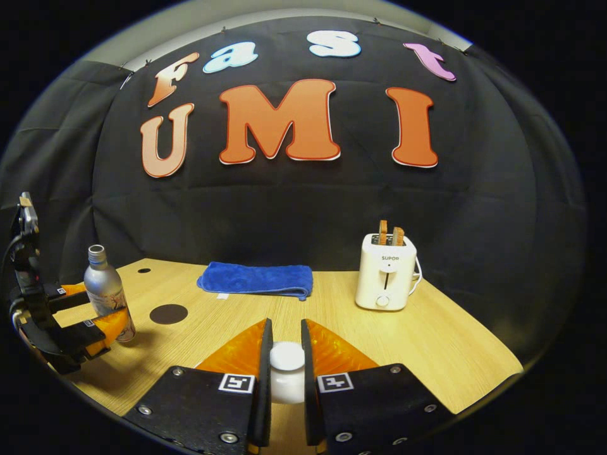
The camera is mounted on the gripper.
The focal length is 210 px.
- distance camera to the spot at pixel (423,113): 17.0 inches
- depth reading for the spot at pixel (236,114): 20.0 inches
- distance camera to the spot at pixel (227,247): 25.4 inches
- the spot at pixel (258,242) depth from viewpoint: 24.8 inches
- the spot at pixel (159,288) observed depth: 18.1 inches
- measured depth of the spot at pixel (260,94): 18.9 inches
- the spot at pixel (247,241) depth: 24.9 inches
